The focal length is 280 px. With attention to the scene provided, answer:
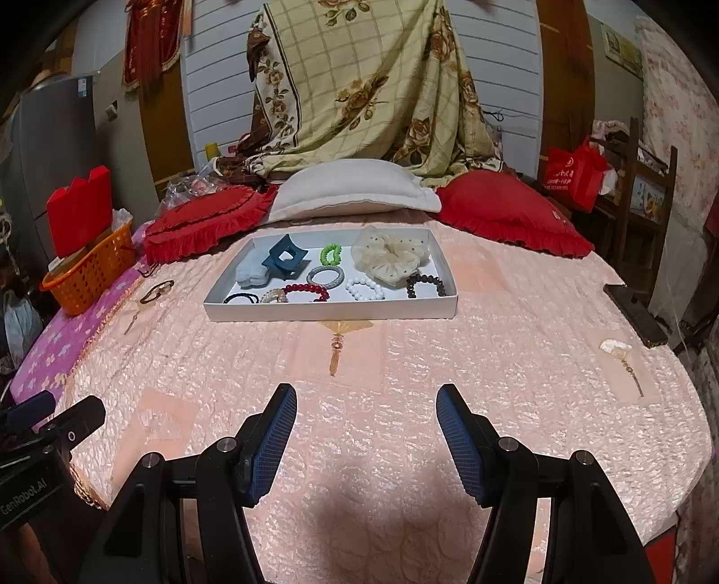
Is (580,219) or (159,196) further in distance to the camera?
(159,196)

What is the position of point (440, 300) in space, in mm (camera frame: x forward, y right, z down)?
(322, 93, -23)

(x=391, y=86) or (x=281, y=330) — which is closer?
(x=281, y=330)

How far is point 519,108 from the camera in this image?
2.796ft

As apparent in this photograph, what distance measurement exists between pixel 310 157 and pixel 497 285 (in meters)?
0.88

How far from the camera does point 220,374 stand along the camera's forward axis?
0.929 ft

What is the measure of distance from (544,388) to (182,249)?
26.42 inches

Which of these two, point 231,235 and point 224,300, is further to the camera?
point 231,235

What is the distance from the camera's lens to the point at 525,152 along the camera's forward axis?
1007 millimetres

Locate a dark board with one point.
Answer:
(634, 314)

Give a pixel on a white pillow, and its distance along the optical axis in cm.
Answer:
(353, 188), 54.5 cm

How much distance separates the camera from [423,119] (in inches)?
33.36

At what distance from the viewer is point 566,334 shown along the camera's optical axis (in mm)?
298

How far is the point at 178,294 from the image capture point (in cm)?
42.0

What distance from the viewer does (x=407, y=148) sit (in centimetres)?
93.0

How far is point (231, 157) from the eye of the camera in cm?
104.6

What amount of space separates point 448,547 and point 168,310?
1.615 ft

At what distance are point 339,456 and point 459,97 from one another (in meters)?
1.21

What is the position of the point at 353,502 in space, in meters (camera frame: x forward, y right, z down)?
(0.181, -0.007, 0.142)

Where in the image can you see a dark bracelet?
(156, 291)

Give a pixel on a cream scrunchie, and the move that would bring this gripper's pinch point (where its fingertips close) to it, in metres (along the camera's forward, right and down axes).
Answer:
(389, 254), offset (0.274, 0.040, -0.132)

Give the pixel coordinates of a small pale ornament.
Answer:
(616, 347)

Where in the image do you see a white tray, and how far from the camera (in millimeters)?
(327, 310), 338 millimeters
